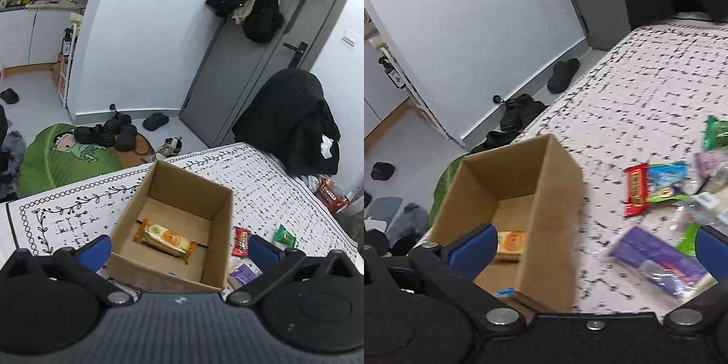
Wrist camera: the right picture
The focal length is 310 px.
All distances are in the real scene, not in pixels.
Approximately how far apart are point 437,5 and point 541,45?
1.974 feet

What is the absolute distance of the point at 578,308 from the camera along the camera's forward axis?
1.024 ft

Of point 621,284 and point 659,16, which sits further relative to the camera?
point 659,16

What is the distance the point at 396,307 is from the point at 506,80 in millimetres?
1547

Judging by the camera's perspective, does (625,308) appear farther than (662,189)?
No

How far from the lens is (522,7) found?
4.509 ft

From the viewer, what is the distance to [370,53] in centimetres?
200.0

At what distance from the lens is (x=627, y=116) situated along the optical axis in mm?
464

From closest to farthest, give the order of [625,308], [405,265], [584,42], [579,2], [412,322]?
[412,322] < [405,265] < [625,308] < [579,2] < [584,42]

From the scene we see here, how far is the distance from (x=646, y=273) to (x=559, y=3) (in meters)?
1.59

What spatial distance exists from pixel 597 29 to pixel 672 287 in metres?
1.60

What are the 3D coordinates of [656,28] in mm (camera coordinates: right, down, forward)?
(232, -332, 585)

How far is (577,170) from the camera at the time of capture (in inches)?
14.99

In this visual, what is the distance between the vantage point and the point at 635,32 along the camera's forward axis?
2.019 feet

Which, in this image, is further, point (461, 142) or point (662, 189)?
point (461, 142)

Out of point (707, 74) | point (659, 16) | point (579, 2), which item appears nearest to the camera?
point (707, 74)

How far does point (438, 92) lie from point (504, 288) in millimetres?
1182

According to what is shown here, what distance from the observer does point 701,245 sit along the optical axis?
11.1 cm

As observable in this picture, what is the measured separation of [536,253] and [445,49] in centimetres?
126.0

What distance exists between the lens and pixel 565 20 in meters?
1.54

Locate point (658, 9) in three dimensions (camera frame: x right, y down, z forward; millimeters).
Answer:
(235, -373, 566)

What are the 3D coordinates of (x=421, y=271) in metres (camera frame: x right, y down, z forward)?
(-0.035, 0.025, 0.080)

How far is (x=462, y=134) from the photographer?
148.3cm
